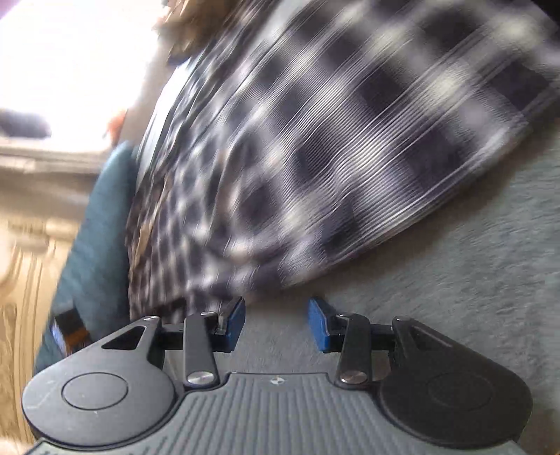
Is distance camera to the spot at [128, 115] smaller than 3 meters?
yep
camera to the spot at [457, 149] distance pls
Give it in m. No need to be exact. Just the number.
0.09
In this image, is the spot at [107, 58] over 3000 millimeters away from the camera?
nope
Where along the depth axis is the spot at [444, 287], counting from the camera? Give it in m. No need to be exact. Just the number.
0.10
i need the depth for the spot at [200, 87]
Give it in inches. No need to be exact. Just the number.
15
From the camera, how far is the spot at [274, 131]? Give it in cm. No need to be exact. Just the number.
20
